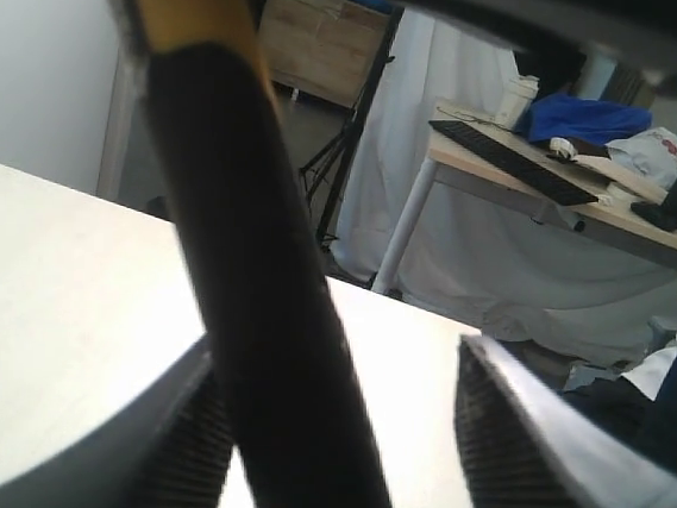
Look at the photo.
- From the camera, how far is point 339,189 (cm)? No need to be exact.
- About 208 cm.
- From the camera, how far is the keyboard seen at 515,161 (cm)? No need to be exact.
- About 133 cm.
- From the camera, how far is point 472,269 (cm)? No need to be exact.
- About 200 cm.
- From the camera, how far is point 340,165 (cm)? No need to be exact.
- About 205 cm.
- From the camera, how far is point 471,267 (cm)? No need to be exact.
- About 199 cm.
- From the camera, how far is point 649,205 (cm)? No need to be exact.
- About 130 cm.
